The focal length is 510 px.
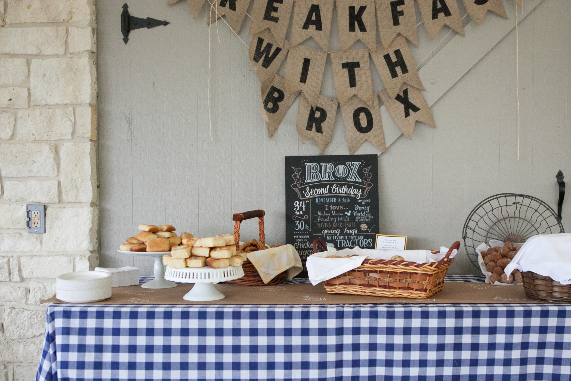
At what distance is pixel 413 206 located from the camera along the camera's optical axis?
2.50 meters

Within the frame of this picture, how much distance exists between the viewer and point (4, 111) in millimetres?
2623

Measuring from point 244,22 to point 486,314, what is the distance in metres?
1.81

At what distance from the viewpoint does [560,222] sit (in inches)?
92.7

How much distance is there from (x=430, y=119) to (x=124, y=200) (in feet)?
5.15

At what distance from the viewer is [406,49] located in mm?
2461

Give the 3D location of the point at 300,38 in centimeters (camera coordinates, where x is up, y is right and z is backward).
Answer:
(73, 8, -252)

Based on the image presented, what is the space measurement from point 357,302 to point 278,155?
1.05 m

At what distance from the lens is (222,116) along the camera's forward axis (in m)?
2.61

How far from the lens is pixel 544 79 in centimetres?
243

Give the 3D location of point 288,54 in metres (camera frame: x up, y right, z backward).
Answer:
(0.66, 0.02, -2.54)

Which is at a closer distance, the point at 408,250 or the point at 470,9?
the point at 408,250

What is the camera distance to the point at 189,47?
103 inches

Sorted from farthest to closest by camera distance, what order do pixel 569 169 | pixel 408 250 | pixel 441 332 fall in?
pixel 569 169 → pixel 408 250 → pixel 441 332

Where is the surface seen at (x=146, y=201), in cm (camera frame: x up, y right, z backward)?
(-6, -69, -263)

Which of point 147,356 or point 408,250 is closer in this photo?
point 147,356

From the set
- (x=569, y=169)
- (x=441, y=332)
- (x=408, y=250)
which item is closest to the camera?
(x=441, y=332)

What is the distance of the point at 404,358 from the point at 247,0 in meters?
1.82

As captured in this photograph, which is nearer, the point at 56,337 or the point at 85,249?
the point at 56,337

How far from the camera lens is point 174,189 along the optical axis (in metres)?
2.62

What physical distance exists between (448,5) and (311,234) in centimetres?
128

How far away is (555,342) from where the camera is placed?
1593mm

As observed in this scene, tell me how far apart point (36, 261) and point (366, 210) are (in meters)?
1.62
